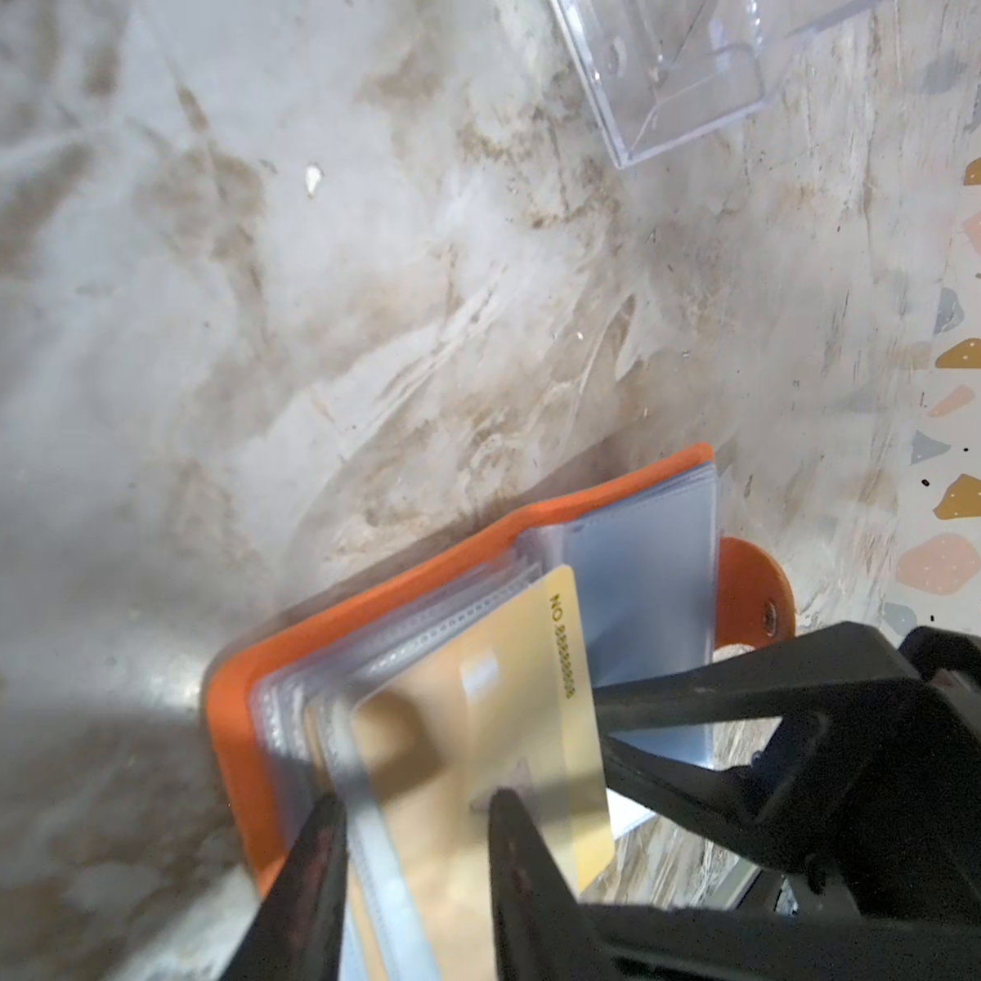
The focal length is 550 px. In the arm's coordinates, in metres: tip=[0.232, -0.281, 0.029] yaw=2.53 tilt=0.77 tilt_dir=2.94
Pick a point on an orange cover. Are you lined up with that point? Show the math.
Orange cover: pixel (751, 584)
Spot straight below the gripper: (379, 807)
Offset right in the picture ≈ 0.130 m
Offset up in the picture ≈ 0.017 m
Picture right, in the arm's axes = (cos(yaw), sin(yaw)) = (cos(2.53), sin(2.53)) = (-0.819, 0.574)
Picture up, in the arm's axes = (-sin(yaw), cos(yaw)) = (-0.574, -0.819)
Move = offset right · picture right + offset up · picture up = 0.130 · (-0.819, 0.574) + 0.017 · (-0.574, -0.819) = (-0.116, 0.061) m
Target = tip + move = (0.232, -0.281) + (-0.116, 0.061) = (0.116, -0.220) m
Length of the move = √((-0.116)² + 0.061²) = 0.131 m
Lined up (within 0.02 m)? 0.131 ≥ 0.02, so no
